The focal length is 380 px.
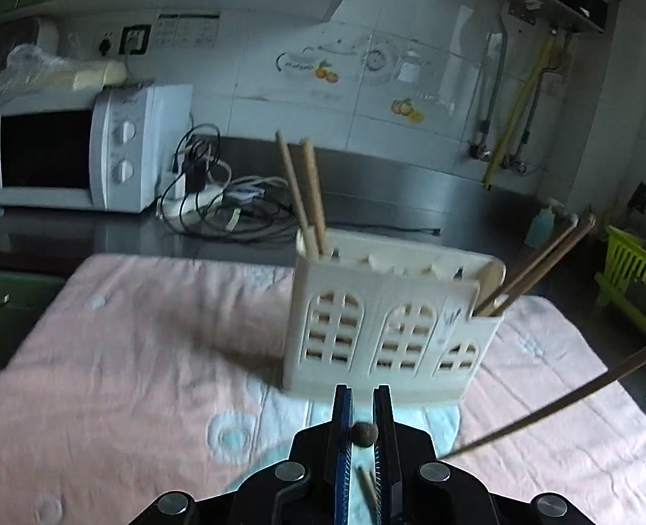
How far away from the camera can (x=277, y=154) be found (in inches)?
39.63

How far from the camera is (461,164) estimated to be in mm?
1075

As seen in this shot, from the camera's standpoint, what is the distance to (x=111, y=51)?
0.821 meters

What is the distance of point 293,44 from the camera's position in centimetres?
88.8

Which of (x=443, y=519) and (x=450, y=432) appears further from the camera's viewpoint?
(x=450, y=432)

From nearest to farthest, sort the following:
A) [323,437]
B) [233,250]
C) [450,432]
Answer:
[323,437], [450,432], [233,250]

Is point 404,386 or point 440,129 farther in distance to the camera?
point 440,129

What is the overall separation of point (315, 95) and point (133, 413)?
0.902 meters

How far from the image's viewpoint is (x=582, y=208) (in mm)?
984

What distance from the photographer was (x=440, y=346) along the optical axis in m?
0.316

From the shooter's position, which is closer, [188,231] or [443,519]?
[443,519]

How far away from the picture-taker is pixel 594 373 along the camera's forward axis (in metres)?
0.437

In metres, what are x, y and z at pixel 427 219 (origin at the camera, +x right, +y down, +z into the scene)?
(0.285, -0.122, 1.015)

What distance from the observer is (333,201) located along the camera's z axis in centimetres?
98.9

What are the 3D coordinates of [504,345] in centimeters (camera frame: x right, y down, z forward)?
(24.8, 11.1, 46.9)

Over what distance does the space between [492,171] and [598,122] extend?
0.389 m

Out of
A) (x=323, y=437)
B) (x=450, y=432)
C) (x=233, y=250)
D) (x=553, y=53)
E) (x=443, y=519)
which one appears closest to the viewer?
(x=443, y=519)

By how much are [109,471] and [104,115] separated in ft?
1.982

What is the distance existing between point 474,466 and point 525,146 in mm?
1057

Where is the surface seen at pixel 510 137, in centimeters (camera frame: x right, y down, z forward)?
(55.6, -39.5, 101.3)

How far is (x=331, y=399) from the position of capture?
0.336 m

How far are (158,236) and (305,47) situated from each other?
2.072ft

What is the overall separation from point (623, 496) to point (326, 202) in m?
0.884
